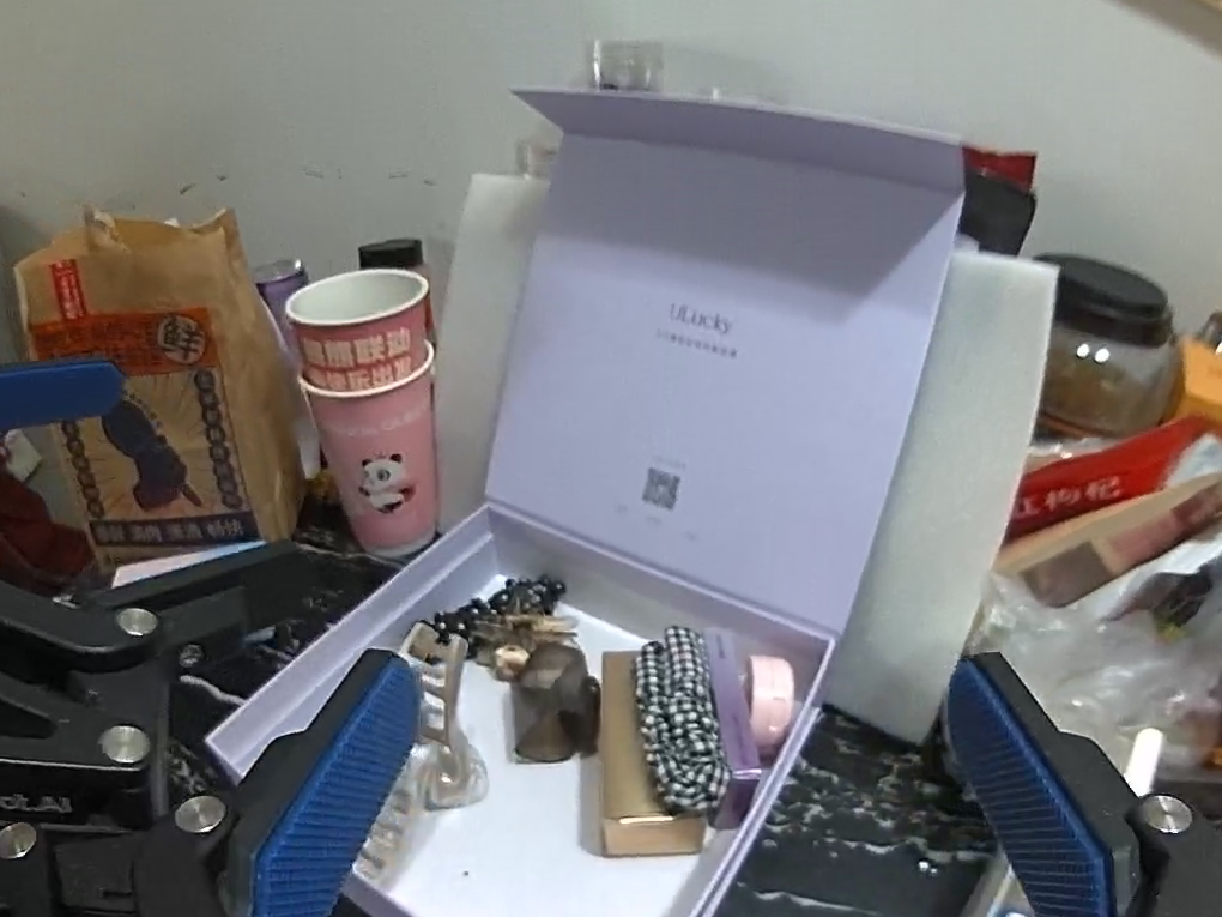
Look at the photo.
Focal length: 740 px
### Image-space vertical direction needed to move the lilac box at <734, 278> onto the black-and-white checked scrunchie at <682, 738>: up or down?
down

### Is the black-and-white checked scrunchie at <682, 738> too big across to fit between gripper fingers set to 0.01 m?
Yes.

